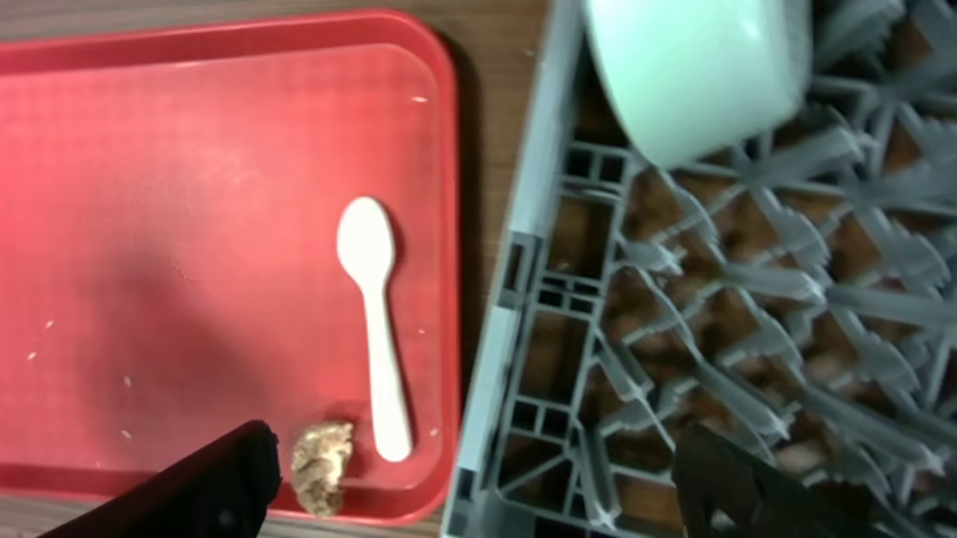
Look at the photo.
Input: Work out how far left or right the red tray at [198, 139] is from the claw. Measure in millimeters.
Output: 178 mm left
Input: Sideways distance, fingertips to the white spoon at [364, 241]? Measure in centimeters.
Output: 7 cm left
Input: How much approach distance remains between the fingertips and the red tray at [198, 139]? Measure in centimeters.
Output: 24 cm
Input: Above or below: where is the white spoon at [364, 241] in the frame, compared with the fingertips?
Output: above
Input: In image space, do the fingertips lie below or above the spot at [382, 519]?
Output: above
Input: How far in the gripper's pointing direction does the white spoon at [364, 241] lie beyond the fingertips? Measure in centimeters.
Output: 20 cm
